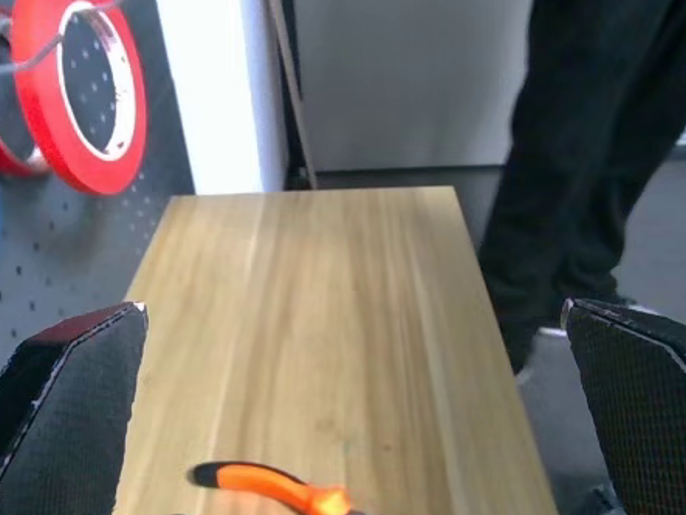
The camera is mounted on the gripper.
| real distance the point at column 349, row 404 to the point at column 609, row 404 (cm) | 29 |
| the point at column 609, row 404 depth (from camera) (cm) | 9 |
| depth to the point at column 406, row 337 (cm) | 42 |
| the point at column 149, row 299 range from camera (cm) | 47 |
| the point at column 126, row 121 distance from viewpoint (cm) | 34 |
